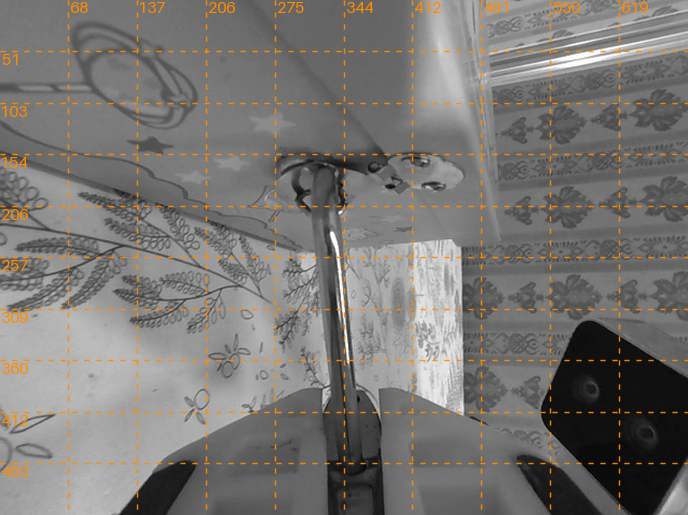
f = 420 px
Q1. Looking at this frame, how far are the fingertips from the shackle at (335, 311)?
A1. 3.1 centimetres

